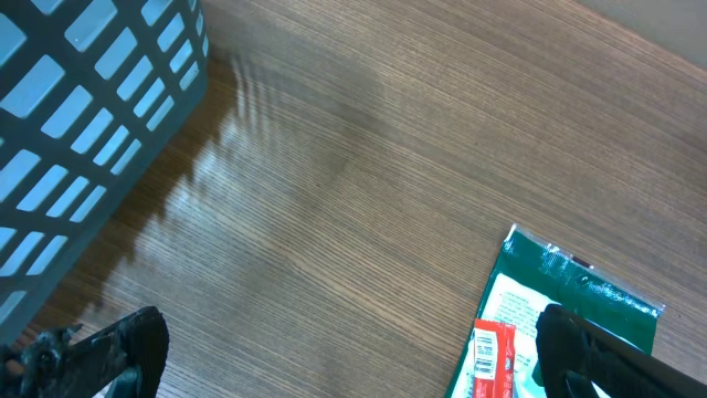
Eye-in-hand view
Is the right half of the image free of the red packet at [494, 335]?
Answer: no
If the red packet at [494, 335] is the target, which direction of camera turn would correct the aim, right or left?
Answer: right
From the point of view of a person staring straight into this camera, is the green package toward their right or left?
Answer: left
